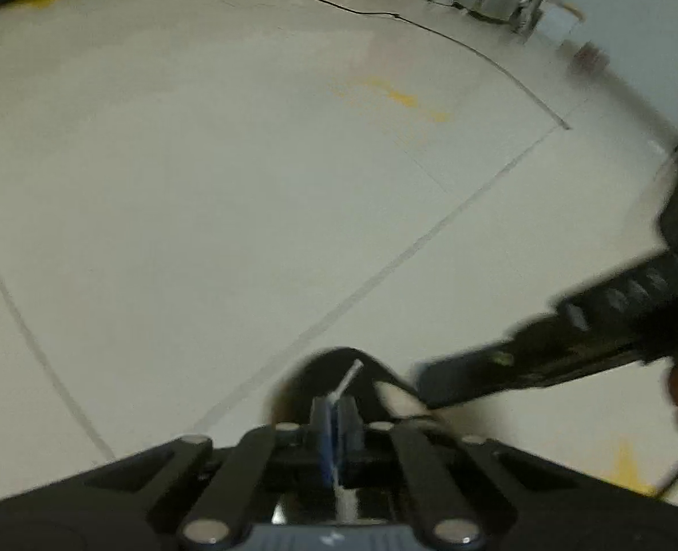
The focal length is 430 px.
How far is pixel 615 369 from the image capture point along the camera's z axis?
0.40 m

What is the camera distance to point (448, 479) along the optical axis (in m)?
0.07

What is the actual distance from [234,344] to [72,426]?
0.390ft

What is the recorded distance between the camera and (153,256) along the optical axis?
0.29 m

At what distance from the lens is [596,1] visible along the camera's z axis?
93.68 inches

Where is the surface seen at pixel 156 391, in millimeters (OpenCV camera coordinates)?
(-110, 69, 234)

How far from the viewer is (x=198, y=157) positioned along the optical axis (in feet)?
1.25

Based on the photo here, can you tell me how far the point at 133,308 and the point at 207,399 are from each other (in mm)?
82

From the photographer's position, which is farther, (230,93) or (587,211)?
(587,211)

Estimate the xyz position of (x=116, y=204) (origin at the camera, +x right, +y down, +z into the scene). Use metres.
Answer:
(-0.181, -0.061, 0.314)

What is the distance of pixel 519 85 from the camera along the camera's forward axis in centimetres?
105.2

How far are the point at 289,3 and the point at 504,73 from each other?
63.2 cm

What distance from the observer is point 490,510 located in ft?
0.22

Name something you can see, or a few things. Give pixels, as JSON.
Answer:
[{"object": "black shoe", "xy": [329, 365]}]

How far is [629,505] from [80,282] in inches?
12.22

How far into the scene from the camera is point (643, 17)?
2189 mm

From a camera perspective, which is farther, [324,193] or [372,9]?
[372,9]
